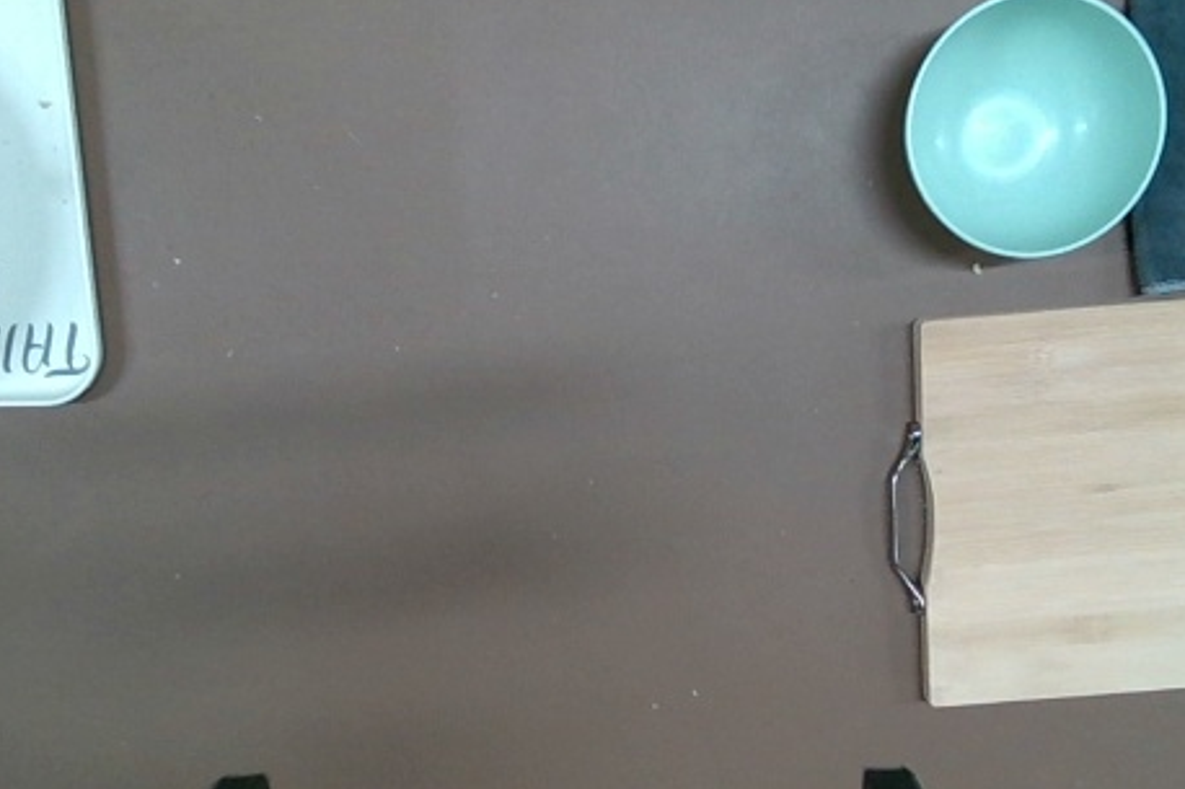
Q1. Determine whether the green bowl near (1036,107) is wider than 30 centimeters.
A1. Nope.

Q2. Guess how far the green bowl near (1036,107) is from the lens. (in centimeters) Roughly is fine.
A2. It's about 55 centimeters away.

